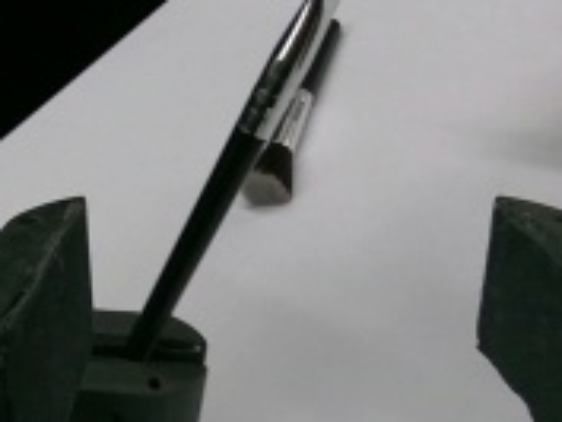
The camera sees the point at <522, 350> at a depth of 10 centimeters.
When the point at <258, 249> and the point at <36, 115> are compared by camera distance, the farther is the point at <36, 115>.
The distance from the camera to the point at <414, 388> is 23 centimeters.
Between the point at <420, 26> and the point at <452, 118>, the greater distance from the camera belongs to the point at <420, 26>.
